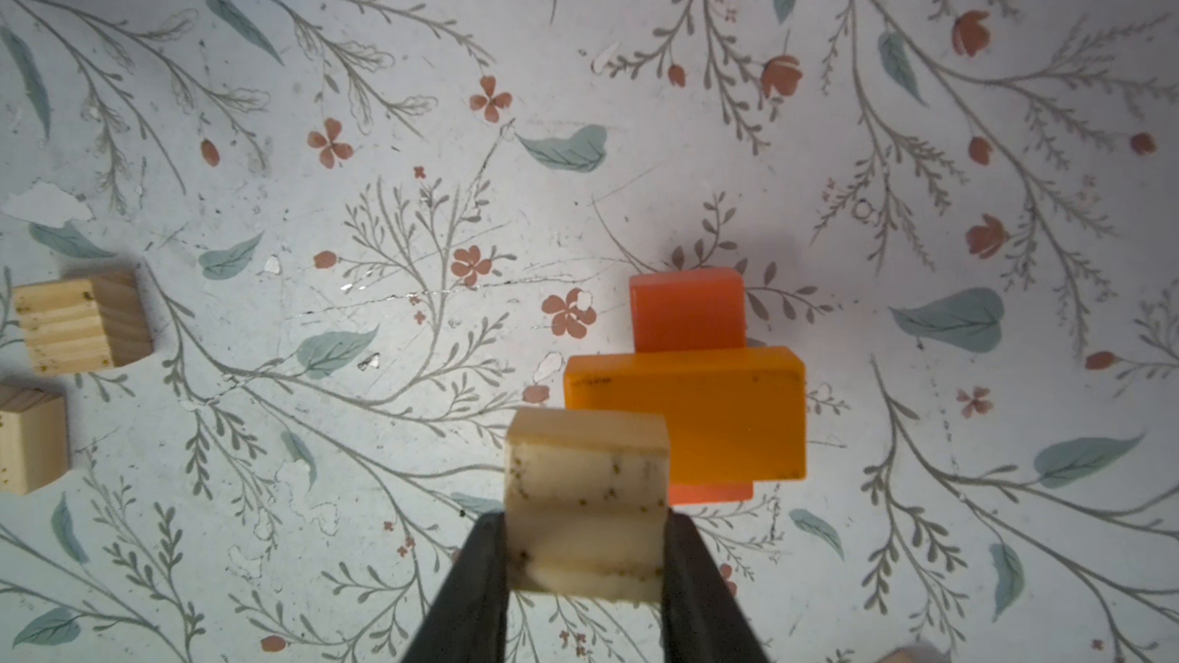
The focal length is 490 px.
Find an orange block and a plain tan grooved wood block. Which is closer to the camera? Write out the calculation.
Orange block: pixel (688, 306), depth ≈ 12.7 cm
Plain tan grooved wood block: pixel (86, 330), depth ≈ 16.0 cm
Depths: 12.7 < 16.0
Closer to the camera: orange block
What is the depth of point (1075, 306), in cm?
14.9
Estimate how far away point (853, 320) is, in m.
0.15
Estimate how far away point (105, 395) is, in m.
0.18
